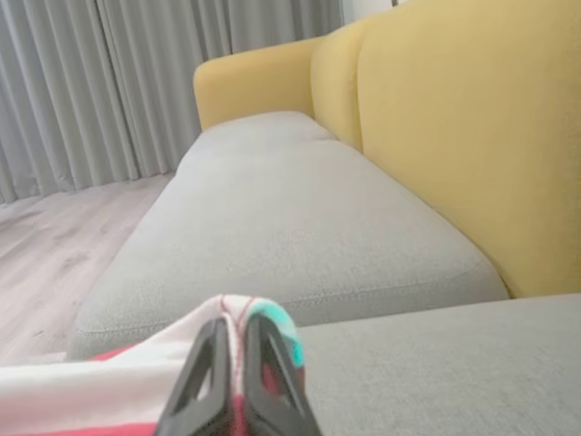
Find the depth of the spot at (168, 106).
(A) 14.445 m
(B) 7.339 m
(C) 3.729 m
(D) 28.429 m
C
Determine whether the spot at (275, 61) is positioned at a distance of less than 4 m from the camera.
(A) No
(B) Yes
B
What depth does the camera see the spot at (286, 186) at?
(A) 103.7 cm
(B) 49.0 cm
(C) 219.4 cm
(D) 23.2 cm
A
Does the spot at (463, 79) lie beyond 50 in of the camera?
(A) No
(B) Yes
A
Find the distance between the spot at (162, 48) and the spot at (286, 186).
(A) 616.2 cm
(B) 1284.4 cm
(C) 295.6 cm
C
